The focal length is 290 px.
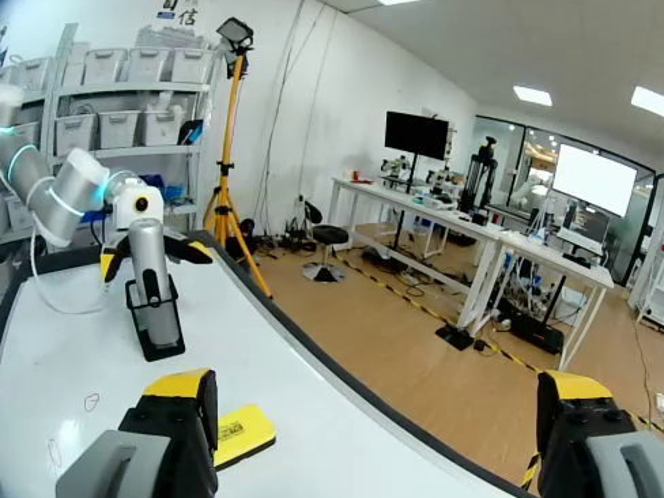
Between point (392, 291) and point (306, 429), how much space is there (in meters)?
2.051

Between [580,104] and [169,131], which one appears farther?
[580,104]

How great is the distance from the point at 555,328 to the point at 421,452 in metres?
2.551

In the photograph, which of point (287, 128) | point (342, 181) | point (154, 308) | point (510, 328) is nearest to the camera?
point (154, 308)

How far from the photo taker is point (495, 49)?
7.784ft

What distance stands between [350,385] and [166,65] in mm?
2074

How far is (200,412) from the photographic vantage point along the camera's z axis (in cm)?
7.1

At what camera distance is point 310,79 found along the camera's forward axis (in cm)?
260.0

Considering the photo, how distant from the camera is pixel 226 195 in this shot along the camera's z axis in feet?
6.297

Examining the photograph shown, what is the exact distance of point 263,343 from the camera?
0.435m

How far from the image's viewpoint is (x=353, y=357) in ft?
4.967

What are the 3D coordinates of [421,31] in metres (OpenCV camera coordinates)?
(0.935, -2.594, 2.568)

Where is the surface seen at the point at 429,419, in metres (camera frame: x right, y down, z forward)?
(0.427, 0.806, 1.116)

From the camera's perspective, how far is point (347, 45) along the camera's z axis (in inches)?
105.17

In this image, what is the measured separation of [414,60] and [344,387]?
4364mm

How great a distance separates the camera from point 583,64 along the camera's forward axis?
1688mm

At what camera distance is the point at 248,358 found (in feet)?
1.304

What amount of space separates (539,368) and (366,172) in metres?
2.993

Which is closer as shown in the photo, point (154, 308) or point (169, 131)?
point (154, 308)

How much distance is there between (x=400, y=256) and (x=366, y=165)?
1574 mm

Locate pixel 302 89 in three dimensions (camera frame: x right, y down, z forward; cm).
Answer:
(-34.9, -161.0, 258.9)

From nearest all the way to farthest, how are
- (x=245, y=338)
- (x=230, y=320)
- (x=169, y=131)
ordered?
(x=245, y=338) < (x=230, y=320) < (x=169, y=131)
